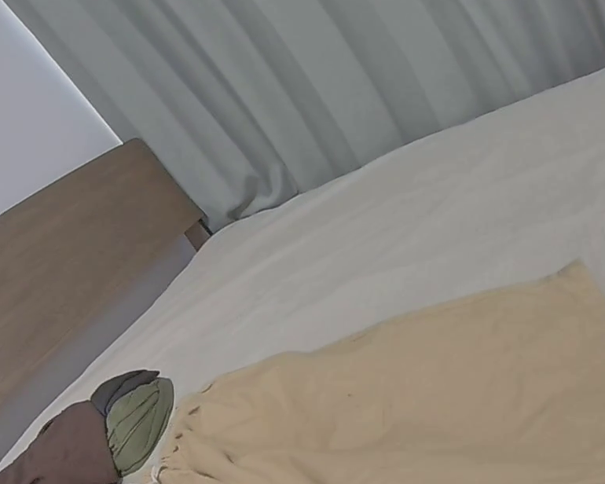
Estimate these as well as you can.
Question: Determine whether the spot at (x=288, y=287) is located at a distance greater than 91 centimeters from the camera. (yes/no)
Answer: no

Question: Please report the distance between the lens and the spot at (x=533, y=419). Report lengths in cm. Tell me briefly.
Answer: The distance between the lens and the spot at (x=533, y=419) is 24.8 centimeters.

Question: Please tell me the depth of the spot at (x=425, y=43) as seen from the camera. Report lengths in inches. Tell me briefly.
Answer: Relative to the camera, the spot at (x=425, y=43) sits at a depth of 40.4 inches.

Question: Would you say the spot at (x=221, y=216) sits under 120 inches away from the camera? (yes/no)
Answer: yes

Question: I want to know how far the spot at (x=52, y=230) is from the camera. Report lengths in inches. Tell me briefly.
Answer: Relative to the camera, the spot at (x=52, y=230) sits at a depth of 41.0 inches.

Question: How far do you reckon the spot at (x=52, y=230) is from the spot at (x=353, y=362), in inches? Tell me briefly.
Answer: The spot at (x=52, y=230) and the spot at (x=353, y=362) sit about 40.0 inches from each other.

